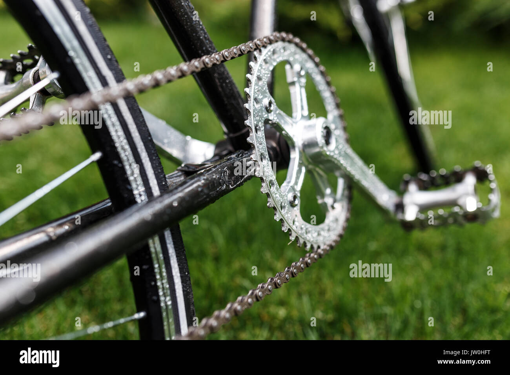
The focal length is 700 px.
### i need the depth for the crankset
Approximately 66.4cm.

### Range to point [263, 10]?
Approximately 72.1cm.

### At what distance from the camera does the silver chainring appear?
Estimated at 60.8cm.

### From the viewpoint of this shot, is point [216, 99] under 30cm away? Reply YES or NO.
NO.

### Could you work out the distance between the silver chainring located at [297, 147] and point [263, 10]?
~18.8cm

